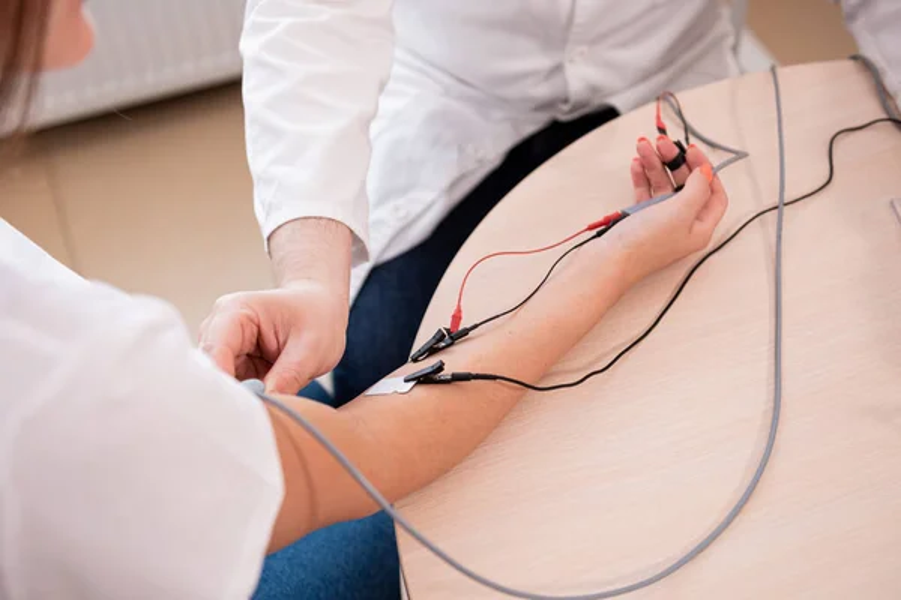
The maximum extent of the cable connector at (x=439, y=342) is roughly 4.6 centimeters.
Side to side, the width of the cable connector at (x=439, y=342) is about 1.0 centimeters.
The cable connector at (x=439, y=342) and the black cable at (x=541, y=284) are 9.1 centimeters apart.
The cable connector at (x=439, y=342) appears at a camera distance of 85.4 centimeters.
